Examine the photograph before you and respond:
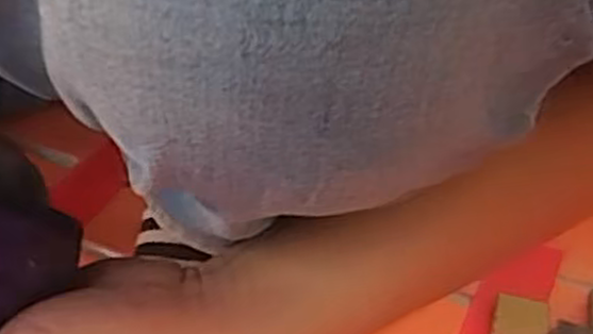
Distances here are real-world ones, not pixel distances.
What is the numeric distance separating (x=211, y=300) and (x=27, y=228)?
7.0cm

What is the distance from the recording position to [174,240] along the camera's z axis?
1.538 ft

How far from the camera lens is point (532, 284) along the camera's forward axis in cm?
51.0

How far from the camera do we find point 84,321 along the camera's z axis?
0.278m

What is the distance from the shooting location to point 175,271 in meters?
0.324

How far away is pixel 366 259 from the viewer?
1.083 feet

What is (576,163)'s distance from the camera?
312 mm

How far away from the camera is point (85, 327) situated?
276 mm

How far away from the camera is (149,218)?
0.481 m

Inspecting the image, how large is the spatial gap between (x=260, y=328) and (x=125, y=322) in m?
0.050

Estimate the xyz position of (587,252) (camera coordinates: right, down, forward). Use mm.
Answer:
(195, 58, 531)

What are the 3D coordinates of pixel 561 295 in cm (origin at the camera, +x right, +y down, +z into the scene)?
(17.0, 8.2, 50.7)

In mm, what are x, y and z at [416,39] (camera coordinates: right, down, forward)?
(35, -37, 233)

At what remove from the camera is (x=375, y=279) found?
32.6 cm
